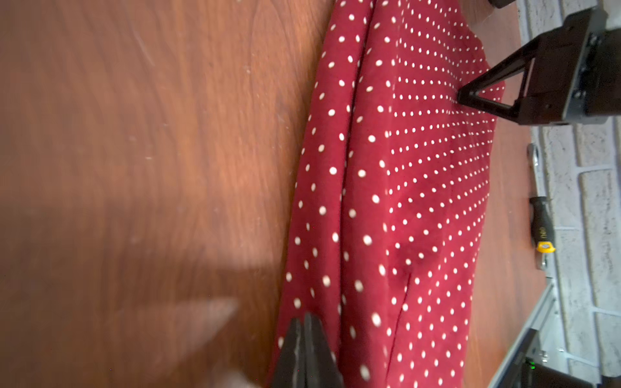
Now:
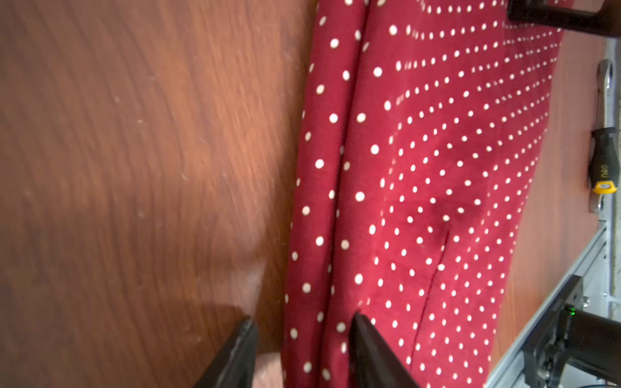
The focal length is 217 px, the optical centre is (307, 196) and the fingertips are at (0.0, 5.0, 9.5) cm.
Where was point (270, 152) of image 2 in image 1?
[258, 194]
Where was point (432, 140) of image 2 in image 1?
[396, 194]
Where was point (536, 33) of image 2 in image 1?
[475, 120]
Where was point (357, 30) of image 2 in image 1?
[348, 105]
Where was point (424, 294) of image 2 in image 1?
[391, 333]
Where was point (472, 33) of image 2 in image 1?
[427, 115]
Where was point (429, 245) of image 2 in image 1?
[394, 285]
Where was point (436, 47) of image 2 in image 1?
[400, 122]
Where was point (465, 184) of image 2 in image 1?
[424, 233]
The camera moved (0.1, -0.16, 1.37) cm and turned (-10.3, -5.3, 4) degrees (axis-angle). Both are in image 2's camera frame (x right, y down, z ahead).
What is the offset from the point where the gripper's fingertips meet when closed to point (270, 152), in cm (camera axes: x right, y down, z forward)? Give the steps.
Same point in image 1: (258, 194)
Lens distortion: small
Corrected for the turn = (258, 194) rotated by (10.3, 5.3, -4) degrees = (277, 158)
Shift in x = 277 − 270 = 7 px, too small to triangulate
Depth ≈ 9.5 cm
Right of the camera = (x − centre x) × depth ÷ focal length = (270 − 307) × 9.5 ÷ 217 = -1.6 cm
Down from the camera = (y − centre y) × depth ÷ focal length = (152 − 196) × 9.5 ÷ 217 = -1.9 cm
Offset = (right, down, depth) − fingertips = (-1.6, -1.9, 9.5) − (0.0, 5.0, 9.5) = (-1.6, -6.9, 0.0) cm
Is that point where the fingertips would close? no
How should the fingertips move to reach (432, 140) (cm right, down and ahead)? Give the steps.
Same point in image 1: (396, 194)
Lens distortion: small
Corrected for the turn = (396, 194) rotated by (10.3, 5.3, -4) degrees = (421, 146)
Shift in x = 421 − 432 = -11 px
Pixels from centre = 421 − 307 = 114 px
Depth = (focal length × move right − pixels from centre × move ahead) ÷ shift = (217 × 0.1 − 114 × 1.37) ÷ (-11) = (21.7 − 156.18) ÷ (-11) = -134.48 ÷ (-11) = 12.2 cm
Right of the camera ≈ 7.1 cm
Down from the camera ≈ -2.9 cm
Offset = (right, down, depth) − fingertips = (7.1, -2.9, 12.2) − (0.0, 5.0, 9.5) = (7.1, -7.9, 2.7) cm
Is that point where the fingertips would close? no
